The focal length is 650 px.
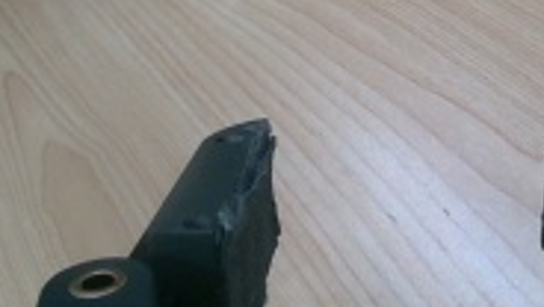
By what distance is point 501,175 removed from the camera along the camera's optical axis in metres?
0.199

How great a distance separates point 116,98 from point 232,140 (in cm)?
19.5

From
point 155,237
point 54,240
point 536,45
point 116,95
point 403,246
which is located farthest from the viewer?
point 116,95

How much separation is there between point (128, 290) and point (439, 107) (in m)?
0.173

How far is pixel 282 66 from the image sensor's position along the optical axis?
10.25 inches

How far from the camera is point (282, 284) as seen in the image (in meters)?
0.205

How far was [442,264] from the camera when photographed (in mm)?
190

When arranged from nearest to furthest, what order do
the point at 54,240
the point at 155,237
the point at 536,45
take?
the point at 155,237 → the point at 536,45 → the point at 54,240

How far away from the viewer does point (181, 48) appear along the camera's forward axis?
28.7 centimetres

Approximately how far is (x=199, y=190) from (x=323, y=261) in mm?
128

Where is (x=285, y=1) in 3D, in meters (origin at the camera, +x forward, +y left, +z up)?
(0.283, -0.007, 0.067)

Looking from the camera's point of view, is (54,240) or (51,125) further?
(51,125)

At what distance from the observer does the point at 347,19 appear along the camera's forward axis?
0.864 feet

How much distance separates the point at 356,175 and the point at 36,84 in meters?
0.165

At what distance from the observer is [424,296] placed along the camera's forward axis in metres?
0.186

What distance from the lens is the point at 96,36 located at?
1.025 ft

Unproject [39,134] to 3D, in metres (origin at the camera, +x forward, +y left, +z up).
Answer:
(0.286, 0.096, 0.008)

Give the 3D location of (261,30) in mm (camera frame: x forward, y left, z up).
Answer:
(277, 4, 52)

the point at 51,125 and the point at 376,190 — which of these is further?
the point at 51,125

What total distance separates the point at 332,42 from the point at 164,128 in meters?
0.075

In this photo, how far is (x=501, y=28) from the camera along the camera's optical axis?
233 millimetres

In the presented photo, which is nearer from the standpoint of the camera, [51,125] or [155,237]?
[155,237]

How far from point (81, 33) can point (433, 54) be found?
0.172 metres
